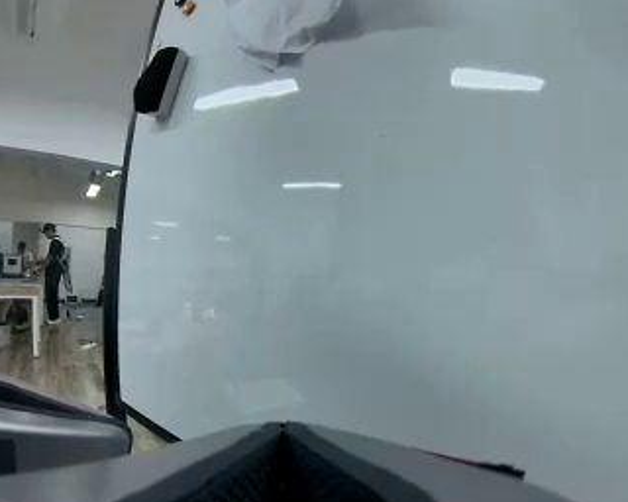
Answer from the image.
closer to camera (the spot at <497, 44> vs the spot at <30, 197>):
spot at <497, 44>
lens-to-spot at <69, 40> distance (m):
2.016
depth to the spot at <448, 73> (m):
0.229
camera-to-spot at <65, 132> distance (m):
2.178
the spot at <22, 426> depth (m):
0.071
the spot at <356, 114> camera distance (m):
0.266
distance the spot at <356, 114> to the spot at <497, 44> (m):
0.141
